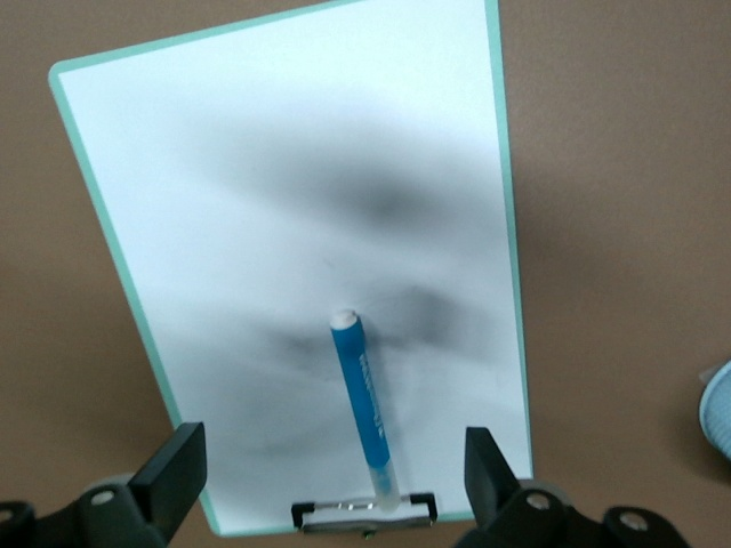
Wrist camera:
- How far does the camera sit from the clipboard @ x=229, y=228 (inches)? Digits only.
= 9.4
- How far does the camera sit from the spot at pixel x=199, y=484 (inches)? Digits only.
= 5.7
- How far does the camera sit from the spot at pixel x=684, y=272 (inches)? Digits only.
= 9.1
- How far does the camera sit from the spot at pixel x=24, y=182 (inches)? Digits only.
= 9.5
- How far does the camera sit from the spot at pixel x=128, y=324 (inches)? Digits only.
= 10.4
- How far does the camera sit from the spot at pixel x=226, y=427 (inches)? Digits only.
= 11.0
